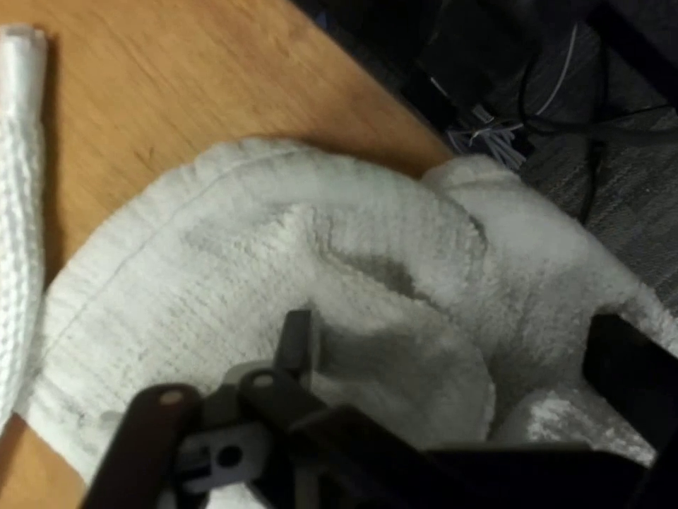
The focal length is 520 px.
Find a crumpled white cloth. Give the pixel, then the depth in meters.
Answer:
(182, 268), 0.165 meters

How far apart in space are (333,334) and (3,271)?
0.359 ft

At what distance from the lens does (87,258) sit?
0.566ft

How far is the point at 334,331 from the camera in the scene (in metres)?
0.155

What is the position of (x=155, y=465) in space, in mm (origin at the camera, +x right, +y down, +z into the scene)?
(-31, 36, 89)

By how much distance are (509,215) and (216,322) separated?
0.095m

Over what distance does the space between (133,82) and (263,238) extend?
2.47 inches

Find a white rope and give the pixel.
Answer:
[16, 213]

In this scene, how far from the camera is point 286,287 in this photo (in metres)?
0.157

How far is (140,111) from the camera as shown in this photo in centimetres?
16.3

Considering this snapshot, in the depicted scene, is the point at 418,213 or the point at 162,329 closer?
the point at 418,213

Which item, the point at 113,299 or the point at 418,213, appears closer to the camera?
the point at 418,213

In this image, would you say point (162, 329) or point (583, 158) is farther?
point (583, 158)

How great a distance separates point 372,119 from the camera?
0.156m

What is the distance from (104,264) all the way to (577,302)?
0.148 meters

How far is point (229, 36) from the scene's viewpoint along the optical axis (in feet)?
0.510

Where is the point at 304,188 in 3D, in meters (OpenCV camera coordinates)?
(-0.010, -0.019, 0.153)

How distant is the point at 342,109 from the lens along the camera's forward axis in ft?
0.514

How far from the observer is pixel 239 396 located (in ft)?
0.367
